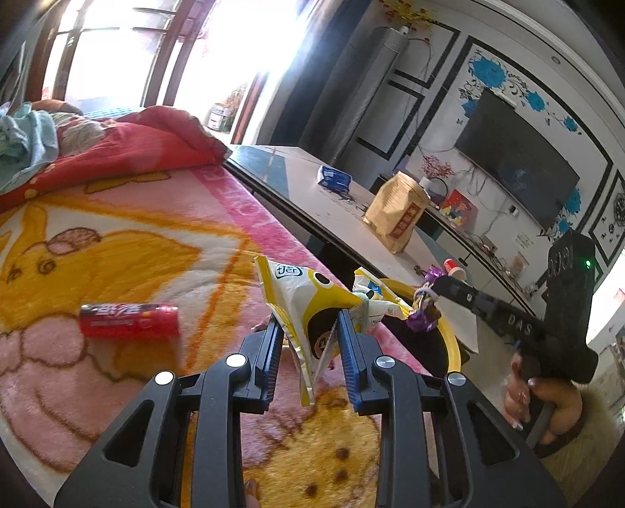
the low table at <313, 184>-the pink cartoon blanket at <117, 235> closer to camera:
pink cartoon blanket
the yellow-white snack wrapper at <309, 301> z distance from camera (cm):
11.7
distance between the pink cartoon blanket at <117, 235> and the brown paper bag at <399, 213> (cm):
77.6
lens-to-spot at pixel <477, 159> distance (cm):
164.7
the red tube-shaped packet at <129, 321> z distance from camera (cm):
14.2
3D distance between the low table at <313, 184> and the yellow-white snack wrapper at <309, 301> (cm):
95.5
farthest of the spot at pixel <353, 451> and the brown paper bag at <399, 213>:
brown paper bag at <399, 213>
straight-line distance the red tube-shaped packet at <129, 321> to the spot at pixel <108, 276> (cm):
8.4
